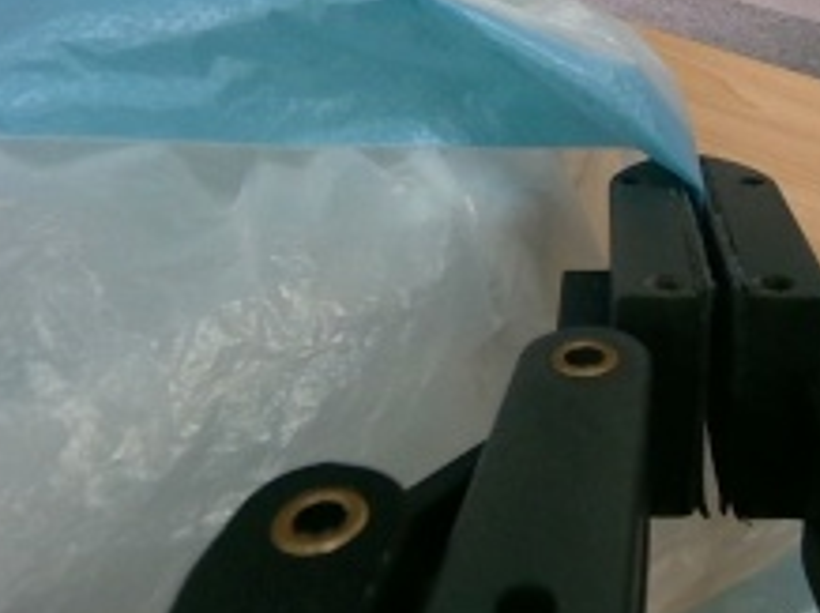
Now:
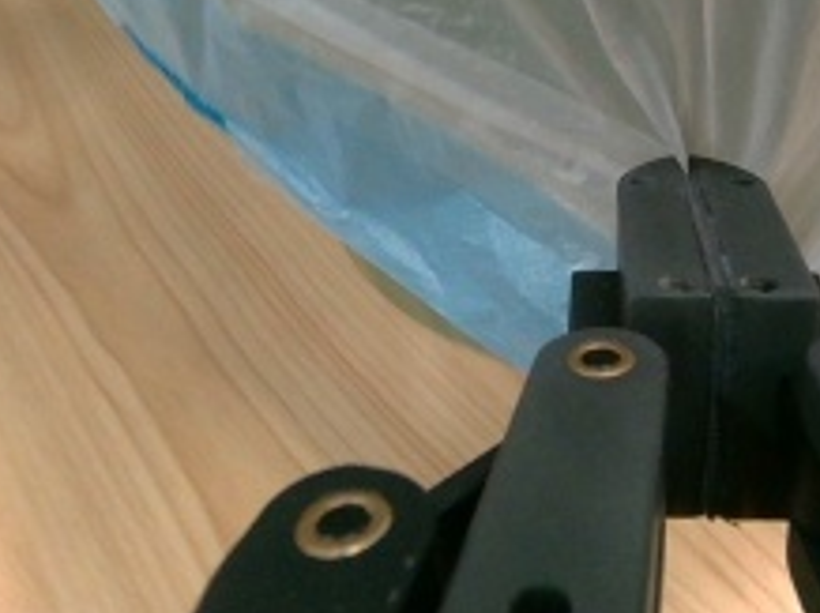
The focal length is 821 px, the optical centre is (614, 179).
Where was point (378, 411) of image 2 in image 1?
out of view
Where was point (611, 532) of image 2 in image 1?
on the gripper
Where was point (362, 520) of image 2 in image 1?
on the gripper
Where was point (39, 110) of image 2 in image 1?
out of view
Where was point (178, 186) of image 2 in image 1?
out of view
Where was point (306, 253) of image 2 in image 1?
out of view
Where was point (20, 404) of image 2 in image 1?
out of view
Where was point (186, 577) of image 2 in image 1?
out of view
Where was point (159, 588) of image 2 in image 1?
out of view
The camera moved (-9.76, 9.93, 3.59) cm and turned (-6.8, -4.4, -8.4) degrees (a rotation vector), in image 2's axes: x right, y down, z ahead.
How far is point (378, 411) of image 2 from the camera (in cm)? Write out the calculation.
Same point in image 1: out of view, so can't triangulate
Depth by eye ≈ 18.5 cm
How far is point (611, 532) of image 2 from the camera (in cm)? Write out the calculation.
Same point in image 1: it moves with the camera, so can't triangulate
Depth by eye ≈ 5.2 cm
